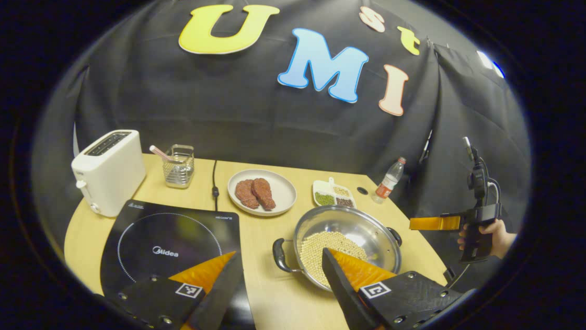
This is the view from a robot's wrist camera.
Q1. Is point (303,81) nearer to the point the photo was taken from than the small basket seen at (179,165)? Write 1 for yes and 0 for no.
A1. 0

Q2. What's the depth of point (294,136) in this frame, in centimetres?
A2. 60.2cm

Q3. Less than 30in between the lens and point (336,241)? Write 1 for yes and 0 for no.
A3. 1

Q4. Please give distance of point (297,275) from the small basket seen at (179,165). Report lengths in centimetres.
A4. 40.4cm

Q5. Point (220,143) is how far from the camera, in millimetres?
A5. 533mm

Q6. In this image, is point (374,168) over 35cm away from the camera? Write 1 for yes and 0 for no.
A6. 1

